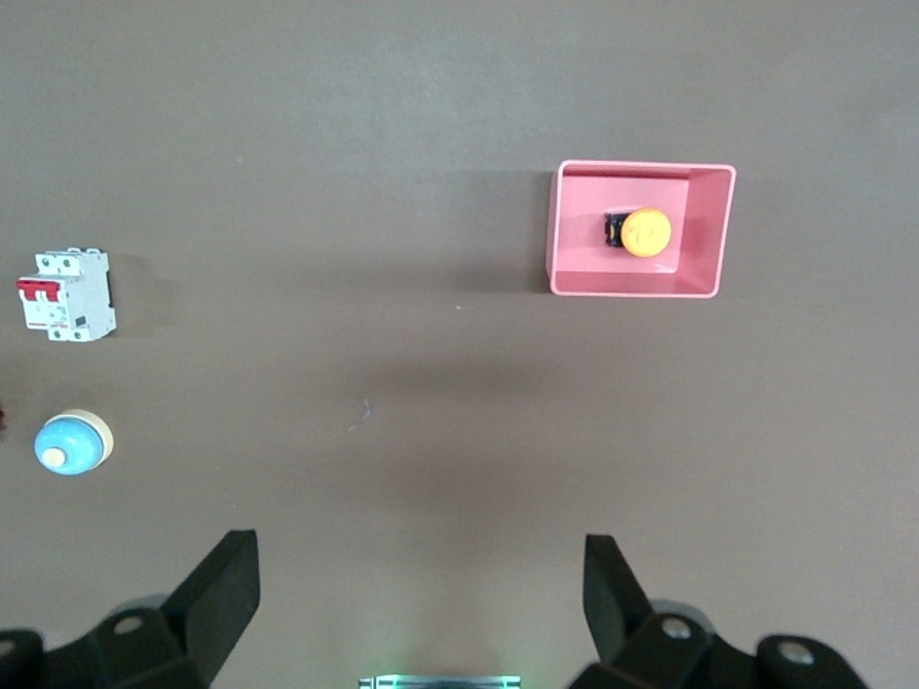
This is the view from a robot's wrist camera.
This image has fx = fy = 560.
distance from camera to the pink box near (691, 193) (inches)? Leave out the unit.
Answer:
20.1
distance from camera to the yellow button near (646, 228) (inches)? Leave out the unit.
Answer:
17.6
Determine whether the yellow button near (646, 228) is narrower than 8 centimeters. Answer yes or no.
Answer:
yes
